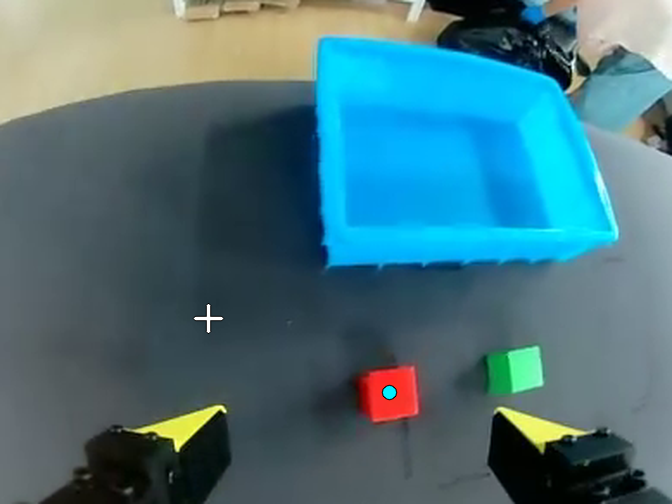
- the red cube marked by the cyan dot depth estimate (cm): 20.4
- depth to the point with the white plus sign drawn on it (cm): 23.4
